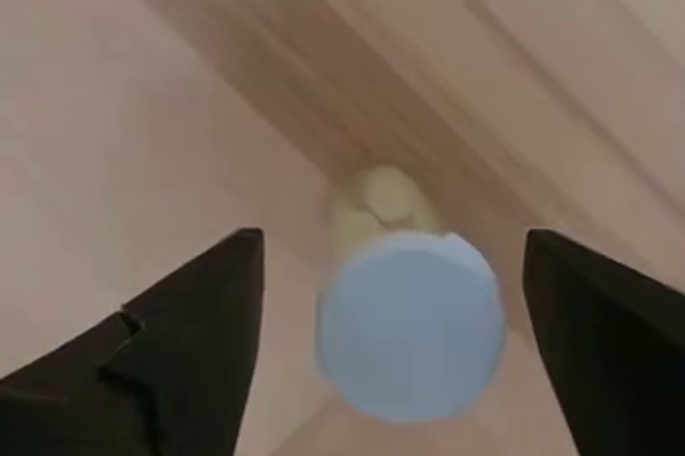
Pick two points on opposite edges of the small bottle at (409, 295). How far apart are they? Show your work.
Actual span ~ 2.4 cm
Edges: (327, 286), (501, 307)
Span in pixels = sqrt((501 - 327)**2 + (307 - 286)**2) = 175 px
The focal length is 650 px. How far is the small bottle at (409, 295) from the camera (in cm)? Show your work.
Distance from the camera = focal length * actual span / span in pixels = 650 * 2.4 / 175 = 8.9 cm
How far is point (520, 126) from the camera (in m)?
0.145
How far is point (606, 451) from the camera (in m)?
0.081
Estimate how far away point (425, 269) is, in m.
0.087
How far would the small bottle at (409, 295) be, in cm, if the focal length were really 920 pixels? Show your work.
Distance from the camera = focal length * actual span / span in pixels = 920 * 2.4 / 175 = 12.6 cm
